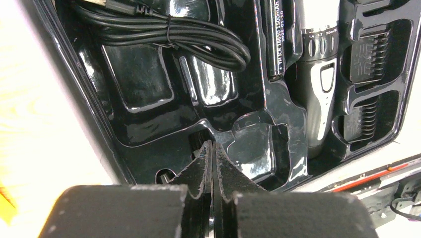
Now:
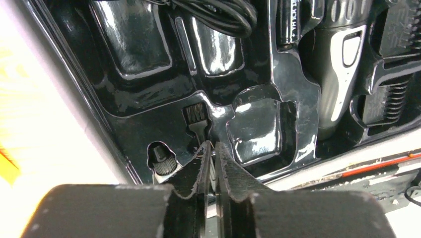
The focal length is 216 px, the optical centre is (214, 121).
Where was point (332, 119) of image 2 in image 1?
[318, 138]
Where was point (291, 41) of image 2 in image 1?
[279, 73]
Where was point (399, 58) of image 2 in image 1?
[366, 83]
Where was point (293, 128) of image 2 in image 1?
[286, 149]
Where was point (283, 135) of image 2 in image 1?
[276, 156]
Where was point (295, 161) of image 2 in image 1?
[290, 179]
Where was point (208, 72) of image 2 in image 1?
[207, 103]
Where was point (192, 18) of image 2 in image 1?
[193, 57]
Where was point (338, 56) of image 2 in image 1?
[318, 84]
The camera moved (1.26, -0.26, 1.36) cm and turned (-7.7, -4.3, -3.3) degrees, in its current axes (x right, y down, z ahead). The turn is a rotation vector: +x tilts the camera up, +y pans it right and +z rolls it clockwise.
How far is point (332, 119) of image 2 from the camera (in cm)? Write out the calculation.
In image 1: (318, 138)
Lens distortion: small
With the camera's turn undone = (318, 138) rotated by (7.7, 4.3, 3.3) degrees = (338, 116)
Disparity in x = 338 - 332 = 6 px, too small to triangulate
Depth ≈ 17.6 cm
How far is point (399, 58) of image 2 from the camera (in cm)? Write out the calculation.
In image 1: (366, 83)
Lens distortion: small
With the camera's turn undone = (366, 83) rotated by (7.7, 4.3, 3.3) degrees = (400, 59)
Disparity in x = 400 - 399 = 1 px, too small to triangulate
Depth ≈ 15.6 cm
